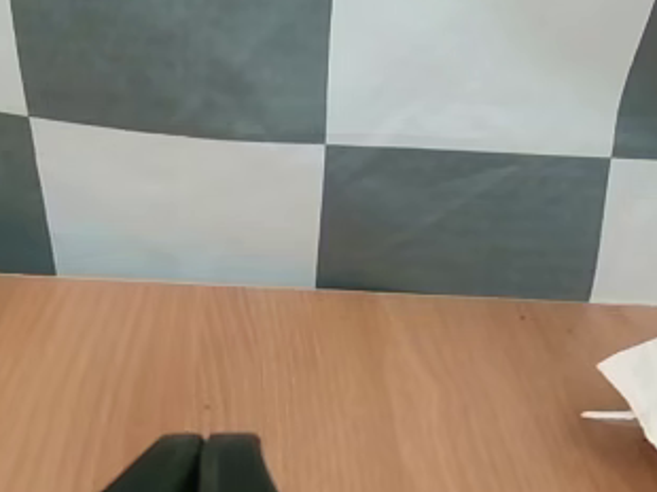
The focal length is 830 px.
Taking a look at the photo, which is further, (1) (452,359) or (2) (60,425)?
(1) (452,359)

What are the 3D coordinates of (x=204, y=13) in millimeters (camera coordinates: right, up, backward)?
(-61, 113, -415)

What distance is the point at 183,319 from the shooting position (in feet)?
1.398

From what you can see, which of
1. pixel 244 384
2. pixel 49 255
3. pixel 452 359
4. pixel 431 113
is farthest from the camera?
pixel 49 255

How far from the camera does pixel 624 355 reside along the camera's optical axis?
1.123 ft

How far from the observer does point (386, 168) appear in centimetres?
44.7

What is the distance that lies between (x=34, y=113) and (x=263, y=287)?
0.499 feet

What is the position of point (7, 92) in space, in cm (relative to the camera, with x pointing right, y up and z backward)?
(-16.6, 7.9, -42.8)

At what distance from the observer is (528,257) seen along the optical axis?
1.528ft

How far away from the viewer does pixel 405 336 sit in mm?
429

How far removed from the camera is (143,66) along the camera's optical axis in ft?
1.385

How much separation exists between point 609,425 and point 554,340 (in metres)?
0.071

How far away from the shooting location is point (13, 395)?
1.185 ft

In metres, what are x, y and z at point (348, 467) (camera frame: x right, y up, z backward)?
(0.008, -0.092, -0.335)

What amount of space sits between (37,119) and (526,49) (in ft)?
0.838

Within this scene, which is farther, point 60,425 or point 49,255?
point 49,255

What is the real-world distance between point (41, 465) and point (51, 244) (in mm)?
174

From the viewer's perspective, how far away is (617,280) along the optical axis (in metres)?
0.472

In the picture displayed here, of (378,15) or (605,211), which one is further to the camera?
(605,211)

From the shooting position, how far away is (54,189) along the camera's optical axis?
452 mm

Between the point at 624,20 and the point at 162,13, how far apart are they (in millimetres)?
228

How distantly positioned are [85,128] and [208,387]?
0.157 meters

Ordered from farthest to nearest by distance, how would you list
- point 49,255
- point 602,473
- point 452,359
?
1. point 49,255
2. point 452,359
3. point 602,473
